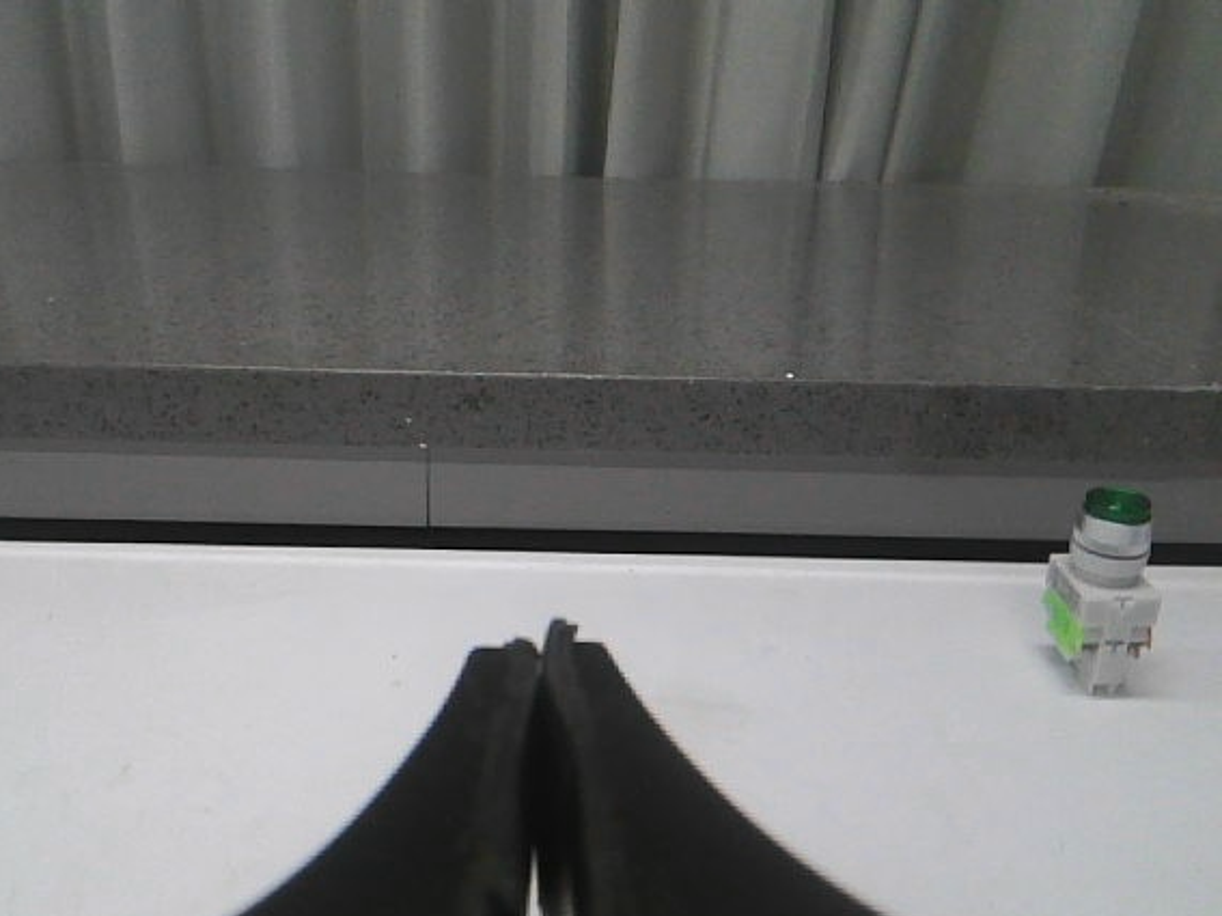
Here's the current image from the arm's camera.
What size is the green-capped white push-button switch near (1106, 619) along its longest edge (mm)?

86 millimeters or so.

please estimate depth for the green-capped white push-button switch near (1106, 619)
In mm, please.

Close to 421 millimeters.

